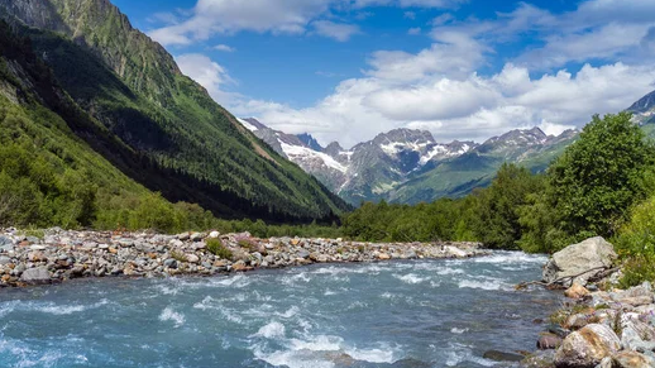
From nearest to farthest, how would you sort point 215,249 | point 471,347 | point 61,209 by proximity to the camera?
point 471,347, point 215,249, point 61,209

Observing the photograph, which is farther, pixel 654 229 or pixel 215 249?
pixel 215 249

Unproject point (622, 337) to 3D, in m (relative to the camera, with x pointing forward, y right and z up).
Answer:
(12.79, 7.87, -4.09)

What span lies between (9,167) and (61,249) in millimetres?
27513

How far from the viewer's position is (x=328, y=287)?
2830 cm

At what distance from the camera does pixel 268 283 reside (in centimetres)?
2855

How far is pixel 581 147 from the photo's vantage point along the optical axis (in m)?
34.4

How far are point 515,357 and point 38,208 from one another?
45.2 metres

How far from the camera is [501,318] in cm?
2018

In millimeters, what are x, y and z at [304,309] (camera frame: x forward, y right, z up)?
(22009, -1106, -5862)

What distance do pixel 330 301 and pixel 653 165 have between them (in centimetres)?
2511

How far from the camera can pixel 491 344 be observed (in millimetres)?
16193

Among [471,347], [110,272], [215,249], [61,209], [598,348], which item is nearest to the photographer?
[598,348]

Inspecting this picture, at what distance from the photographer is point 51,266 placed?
25207mm

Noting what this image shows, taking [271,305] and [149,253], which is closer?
[271,305]

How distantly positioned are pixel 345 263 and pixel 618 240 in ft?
71.5

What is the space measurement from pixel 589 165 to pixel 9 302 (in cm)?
3525

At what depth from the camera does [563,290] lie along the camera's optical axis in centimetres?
2603

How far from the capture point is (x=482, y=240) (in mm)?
80204

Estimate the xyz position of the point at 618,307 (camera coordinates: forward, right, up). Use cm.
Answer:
(1636, 994, -424)

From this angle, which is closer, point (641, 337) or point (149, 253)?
point (641, 337)

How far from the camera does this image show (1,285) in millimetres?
22109

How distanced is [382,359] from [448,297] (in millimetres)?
11788
